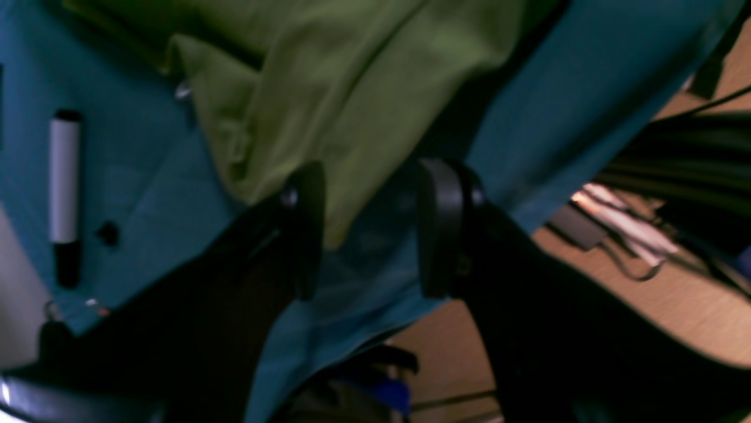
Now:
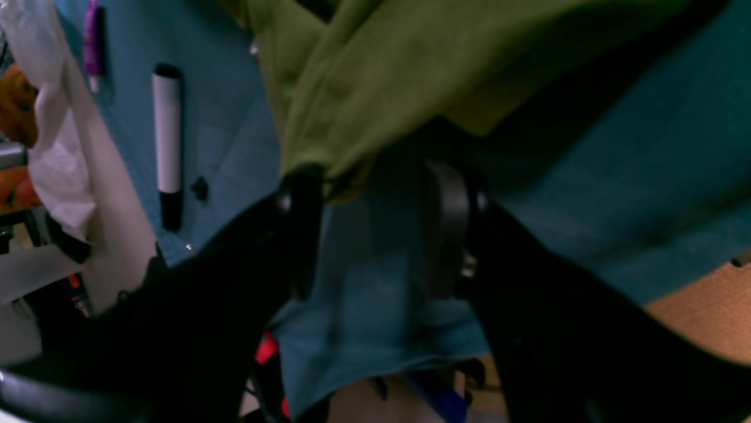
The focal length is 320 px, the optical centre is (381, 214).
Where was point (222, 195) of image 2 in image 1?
[138, 236]
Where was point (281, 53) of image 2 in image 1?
[215, 94]
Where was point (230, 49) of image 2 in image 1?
[147, 93]
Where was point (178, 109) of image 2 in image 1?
[79, 153]
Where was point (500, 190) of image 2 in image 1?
[405, 186]
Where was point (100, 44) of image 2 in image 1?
out of view
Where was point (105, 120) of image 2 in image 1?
out of view
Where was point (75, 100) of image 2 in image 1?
out of view
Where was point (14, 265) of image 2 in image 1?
out of view
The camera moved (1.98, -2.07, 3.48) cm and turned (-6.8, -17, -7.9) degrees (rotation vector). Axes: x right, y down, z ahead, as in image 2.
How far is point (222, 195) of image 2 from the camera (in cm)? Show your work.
In image 1: (138, 236)
Lens distortion: small
Without the rotation = (138, 236) rotated by (6.8, 17, 7.9) degrees = (264, 175)
Parallax in x = 264 - 222 = 42 px
Pixels from centre = 264 - 381 = -117 px
Depth = (focal length * move right - pixels from centre * move ahead) / parallax = (320 * 1.98 - (-117) * 3.48) / 42 = (633.6 - (-407.16)) / 42 = 1040.76 / 42 = 24.8 cm
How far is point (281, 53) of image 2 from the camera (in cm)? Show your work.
In image 1: (215, 94)
Lens distortion: small
Without the rotation = (215, 94) rotated by (6.8, 17, 7.9) degrees = (336, 47)
Parallax in x = 336 - 281 = 55 px
Pixels from centre = 336 - 381 = -45 px
Depth = (focal length * move right - pixels from centre * move ahead) / parallax = (320 * 1.98 - (-45) * 3.48) / 55 = (633.6 - (-156.6)) / 55 = 790.2 / 55 = 14.4 cm
